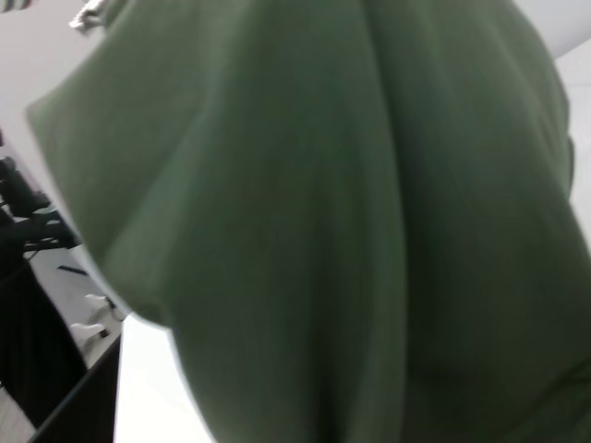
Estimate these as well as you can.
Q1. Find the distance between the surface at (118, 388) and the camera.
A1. 52.3 cm

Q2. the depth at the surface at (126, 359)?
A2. 57.3 cm

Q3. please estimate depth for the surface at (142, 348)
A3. 57.7 cm

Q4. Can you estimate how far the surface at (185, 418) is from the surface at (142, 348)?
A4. 17.7 cm

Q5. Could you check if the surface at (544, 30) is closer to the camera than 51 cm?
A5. no

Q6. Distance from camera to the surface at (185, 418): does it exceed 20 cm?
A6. yes

